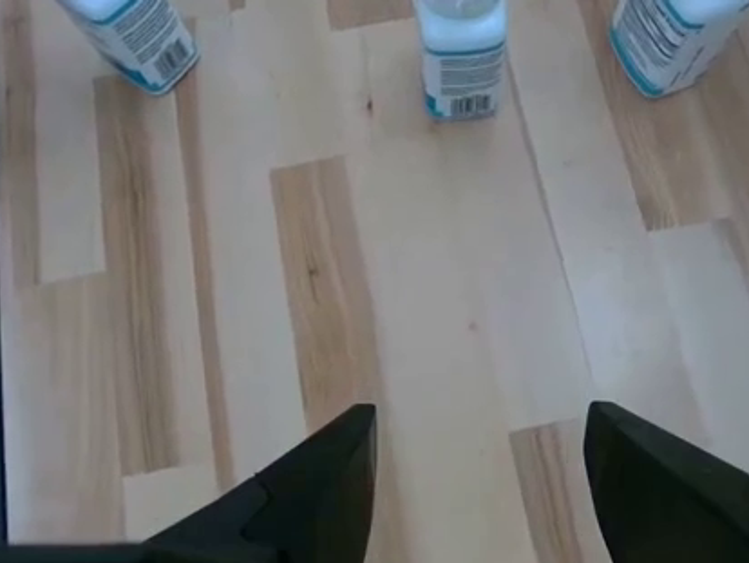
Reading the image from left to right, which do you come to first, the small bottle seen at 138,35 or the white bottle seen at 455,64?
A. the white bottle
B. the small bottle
B
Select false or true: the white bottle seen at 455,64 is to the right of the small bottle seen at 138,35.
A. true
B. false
A
